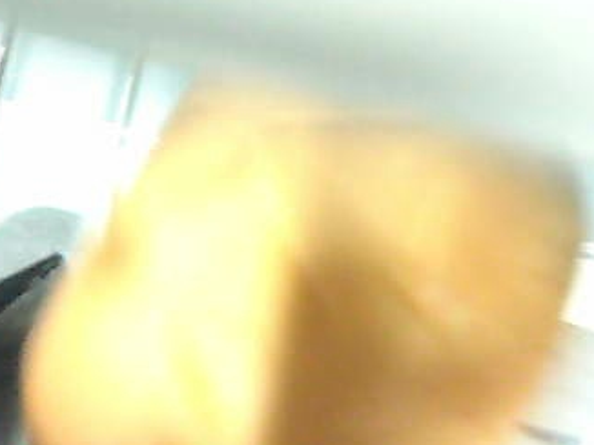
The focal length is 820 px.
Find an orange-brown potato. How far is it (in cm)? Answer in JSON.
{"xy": [310, 312], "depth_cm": 9.7}
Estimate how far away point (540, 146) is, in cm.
21.5
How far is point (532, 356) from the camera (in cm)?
11.4
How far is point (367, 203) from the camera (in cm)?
10.9
